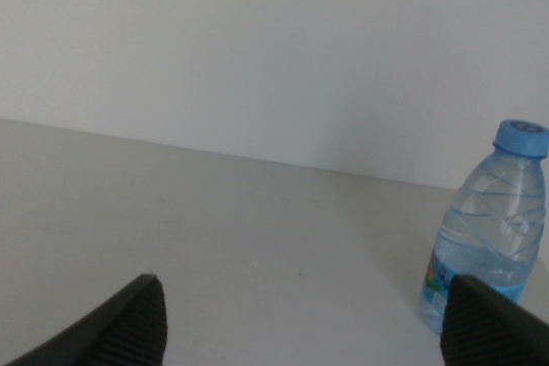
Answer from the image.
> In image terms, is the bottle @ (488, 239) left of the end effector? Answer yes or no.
no
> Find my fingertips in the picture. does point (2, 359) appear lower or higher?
lower
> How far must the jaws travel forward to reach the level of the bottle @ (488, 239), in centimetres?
around 17 centimetres
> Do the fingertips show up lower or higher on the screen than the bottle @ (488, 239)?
lower
